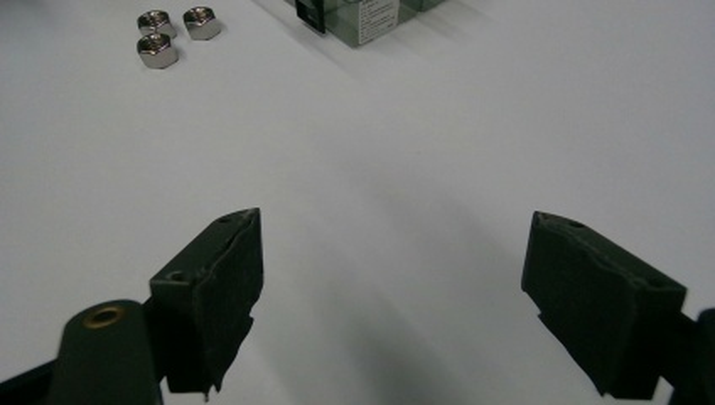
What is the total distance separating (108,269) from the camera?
0.16 m

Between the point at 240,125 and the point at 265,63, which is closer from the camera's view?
the point at 240,125

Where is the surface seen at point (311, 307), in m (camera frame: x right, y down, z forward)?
(-0.019, 0.043, 0.151)

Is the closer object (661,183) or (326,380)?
(326,380)

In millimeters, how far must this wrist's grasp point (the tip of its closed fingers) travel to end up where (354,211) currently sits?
62

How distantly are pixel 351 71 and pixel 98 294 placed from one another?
177 mm

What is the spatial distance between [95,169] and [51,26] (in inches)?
6.29

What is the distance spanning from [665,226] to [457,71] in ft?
0.44

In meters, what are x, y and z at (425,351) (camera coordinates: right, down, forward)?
(0.026, 0.057, 0.140)

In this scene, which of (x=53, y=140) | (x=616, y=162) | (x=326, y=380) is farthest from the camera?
(x=53, y=140)

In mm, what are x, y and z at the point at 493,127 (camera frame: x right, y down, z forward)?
(74, -41, 199)

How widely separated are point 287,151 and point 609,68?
0.657 feet

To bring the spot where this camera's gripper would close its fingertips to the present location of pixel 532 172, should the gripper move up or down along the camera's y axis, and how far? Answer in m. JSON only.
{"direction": "up", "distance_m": 0.021}

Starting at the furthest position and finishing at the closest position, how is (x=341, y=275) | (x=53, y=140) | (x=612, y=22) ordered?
(x=612, y=22) → (x=53, y=140) → (x=341, y=275)

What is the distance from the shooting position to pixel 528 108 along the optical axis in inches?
8.09

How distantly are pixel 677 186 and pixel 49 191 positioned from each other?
31.3 centimetres

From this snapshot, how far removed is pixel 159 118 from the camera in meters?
0.21

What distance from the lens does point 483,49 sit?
0.770 ft

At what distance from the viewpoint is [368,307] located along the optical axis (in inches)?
5.89

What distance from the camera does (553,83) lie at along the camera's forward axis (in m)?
0.22

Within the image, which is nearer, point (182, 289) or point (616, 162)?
point (182, 289)

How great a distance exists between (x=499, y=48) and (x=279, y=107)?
14.6 centimetres

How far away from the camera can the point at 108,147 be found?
0.20 m

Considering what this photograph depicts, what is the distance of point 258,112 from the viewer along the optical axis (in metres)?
0.21

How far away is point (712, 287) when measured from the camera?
149 millimetres

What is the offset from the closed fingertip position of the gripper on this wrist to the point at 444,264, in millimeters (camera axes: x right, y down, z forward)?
(29, 20, 46)

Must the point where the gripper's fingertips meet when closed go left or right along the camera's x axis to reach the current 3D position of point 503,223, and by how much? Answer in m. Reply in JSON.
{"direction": "right", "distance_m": 0.058}
